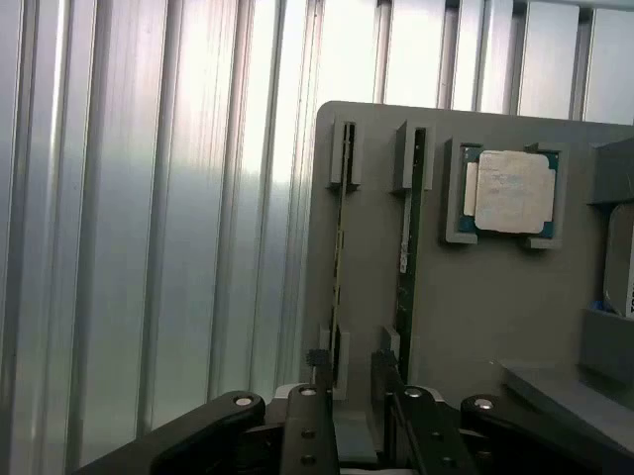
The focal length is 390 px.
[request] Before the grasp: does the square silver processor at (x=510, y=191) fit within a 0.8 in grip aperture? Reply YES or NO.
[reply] NO
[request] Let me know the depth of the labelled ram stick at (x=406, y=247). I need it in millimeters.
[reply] 205 mm or so.
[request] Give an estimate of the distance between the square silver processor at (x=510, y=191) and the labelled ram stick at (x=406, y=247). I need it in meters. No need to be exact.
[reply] It comes to 0.06 m.
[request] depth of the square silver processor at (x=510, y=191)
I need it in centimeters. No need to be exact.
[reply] Somewhere near 21 cm.
